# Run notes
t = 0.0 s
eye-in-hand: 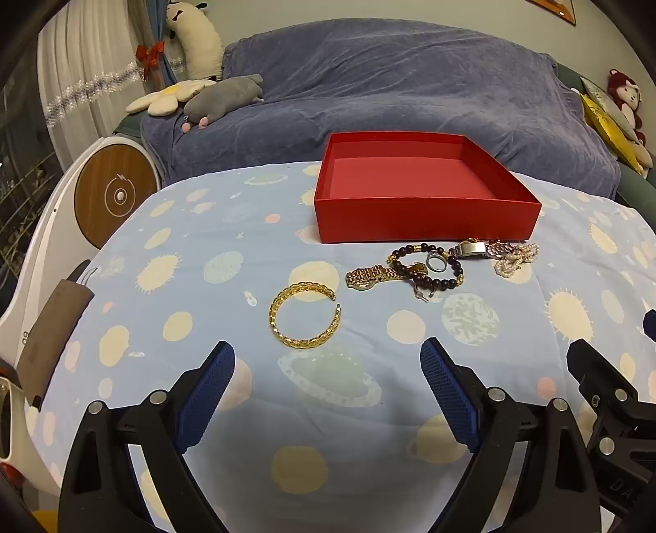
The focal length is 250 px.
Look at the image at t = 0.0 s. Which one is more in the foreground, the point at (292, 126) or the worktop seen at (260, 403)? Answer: worktop seen at (260, 403)
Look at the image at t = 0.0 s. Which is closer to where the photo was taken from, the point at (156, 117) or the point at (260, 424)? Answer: point at (260, 424)
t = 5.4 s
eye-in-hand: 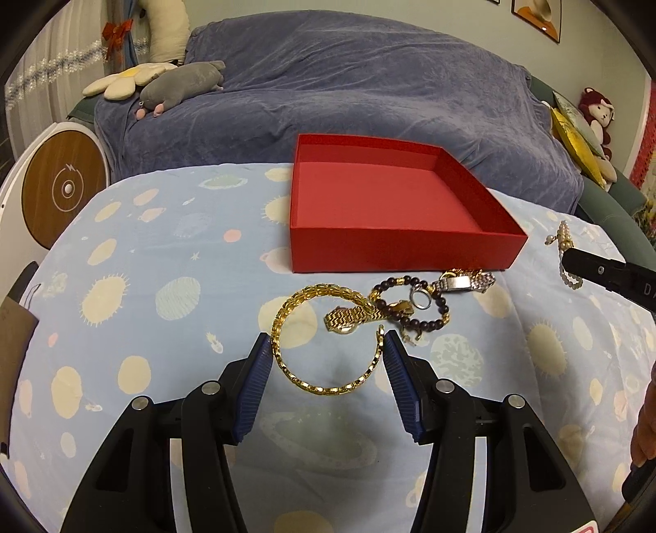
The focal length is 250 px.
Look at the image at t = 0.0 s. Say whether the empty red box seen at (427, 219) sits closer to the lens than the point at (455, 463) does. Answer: Nope
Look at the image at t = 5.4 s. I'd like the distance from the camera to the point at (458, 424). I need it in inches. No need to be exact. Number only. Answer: 2
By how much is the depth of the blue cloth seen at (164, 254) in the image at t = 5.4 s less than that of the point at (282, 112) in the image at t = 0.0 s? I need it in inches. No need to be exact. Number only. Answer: 22
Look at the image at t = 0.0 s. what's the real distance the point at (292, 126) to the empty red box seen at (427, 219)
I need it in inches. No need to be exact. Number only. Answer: 30
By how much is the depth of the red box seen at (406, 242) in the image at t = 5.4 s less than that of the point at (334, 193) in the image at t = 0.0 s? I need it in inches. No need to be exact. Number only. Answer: 5
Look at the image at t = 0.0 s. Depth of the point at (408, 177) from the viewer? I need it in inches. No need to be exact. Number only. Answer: 14
